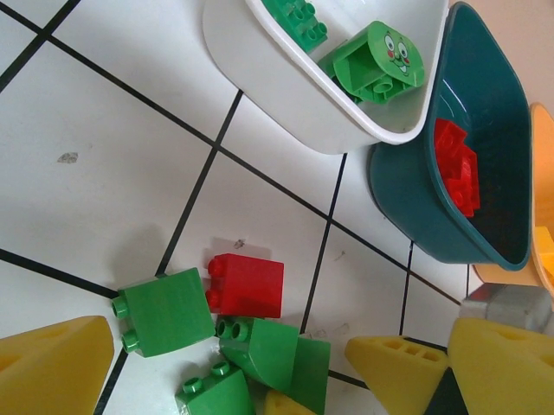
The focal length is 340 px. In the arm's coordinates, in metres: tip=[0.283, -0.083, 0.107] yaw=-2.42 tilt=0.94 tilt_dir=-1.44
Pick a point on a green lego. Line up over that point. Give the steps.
Green lego: at (166, 311)
Spot straight below the gripper: (181, 323)
Offset right in the image ~ -0.006 m
Offset up in the image ~ 0.005 m
Image right, in the arm's axes = (cos(yaw), sin(yaw)) = (cos(-2.42), sin(-2.42)) = (-0.751, -0.661)
Image up, in the arm's axes = (-sin(yaw), cos(yaw)) = (0.661, -0.751)
Move = offset right * image right + offset up * image up = -0.006 * (-0.751, -0.661) + 0.005 * (0.661, -0.751) = (0.008, 0.000) m
Target = tip + move = (0.283, -0.083) + (0.008, 0.000) = (0.291, -0.083) m
Distance to move = sqrt(0.008**2 + 0.000**2) = 0.008 m
Lined up to begin with (within 0.02 m)? 0.008 < 0.02, so yes
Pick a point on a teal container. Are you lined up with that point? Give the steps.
Teal container: at (478, 91)
Spot straight below the gripper: (181, 323)
Offset right in the image ~ 0.332 m
Offset up in the image ~ 0.247 m
Image right, in the arm's axes = (cos(yaw), sin(yaw)) = (cos(-2.42), sin(-2.42)) = (-0.751, -0.661)
Image up, in the arm's axes = (-sin(yaw), cos(yaw)) = (0.661, -0.751)
Move = offset right * image right + offset up * image up = 0.332 * (-0.751, -0.661) + 0.247 * (0.661, -0.751) = (-0.086, -0.405) m
Target = tip + move = (0.283, -0.083) + (-0.086, -0.405) = (0.197, -0.488) m
Distance to move = sqrt((-0.086)**2 + (-0.405)**2) = 0.414 m
Lined up (within 0.02 m)? 0.414 >= 0.02, so no
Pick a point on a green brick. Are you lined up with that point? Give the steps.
Green brick: at (220, 393)
Spot straight below the gripper: (181, 323)
Offset right in the image ~ 0.027 m
Offset up in the image ~ -0.033 m
Image right, in the arm's axes = (cos(yaw), sin(yaw)) = (cos(-2.42), sin(-2.42)) = (-0.751, -0.661)
Image up, in the arm's axes = (-sin(yaw), cos(yaw)) = (0.661, -0.751)
Move = offset right * image right + offset up * image up = 0.027 * (-0.751, -0.661) + (-0.033) * (0.661, -0.751) = (-0.042, 0.007) m
Target = tip + move = (0.283, -0.083) + (-0.042, 0.007) = (0.241, -0.076) m
Distance to move = sqrt((-0.042)**2 + 0.007**2) = 0.043 m
Lined up (within 0.02 m)? 0.043 >= 0.02, so no
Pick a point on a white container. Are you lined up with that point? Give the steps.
White container: at (253, 51)
Spot straight below the gripper: (181, 323)
Offset right in the image ~ 0.023 m
Offset up in the image ~ 0.142 m
Image right, in the arm's axes = (cos(yaw), sin(yaw)) = (cos(-2.42), sin(-2.42)) = (-0.751, -0.661)
Image up, in the arm's axes = (-sin(yaw), cos(yaw)) = (0.661, -0.751)
Move = offset right * image right + offset up * image up = 0.023 * (-0.751, -0.661) + 0.142 * (0.661, -0.751) = (0.077, -0.122) m
Target = tip + move = (0.283, -0.083) + (0.077, -0.122) = (0.360, -0.205) m
Distance to move = sqrt(0.077**2 + (-0.122)**2) = 0.144 m
Lined up (within 0.02 m)? 0.144 >= 0.02, so no
